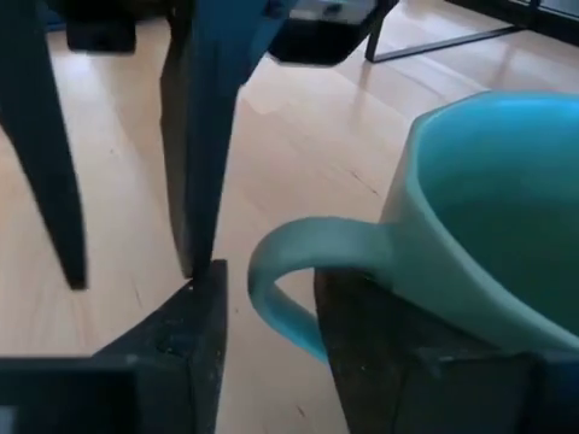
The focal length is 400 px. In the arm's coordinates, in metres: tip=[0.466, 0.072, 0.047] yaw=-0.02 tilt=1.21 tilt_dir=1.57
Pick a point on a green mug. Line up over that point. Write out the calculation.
Green mug: pixel (490, 246)
Going straight down, the gripper lands at: (270, 283)
Offset right in the image ≈ 0.075 m
Offset up in the image ≈ 0.021 m
Image right, in the arm's axes = (cos(yaw), sin(yaw)) = (cos(-0.02), sin(-0.02)) = (1.000, -0.020)
Image up, in the arm's axes = (-sin(yaw), cos(yaw)) = (0.020, 1.000)
Move = offset right · image right + offset up · image up = 0.075 · (1.000, -0.020) + 0.021 · (0.020, 1.000) = (0.075, 0.019) m
Goal = tip + move = (0.466, 0.072) + (0.075, 0.019) = (0.541, 0.091) m
Distance to move = √(0.075² + 0.019²) = 0.077 m
Lined up already (within 0.02 m)? 0.077 ≥ 0.02, so no
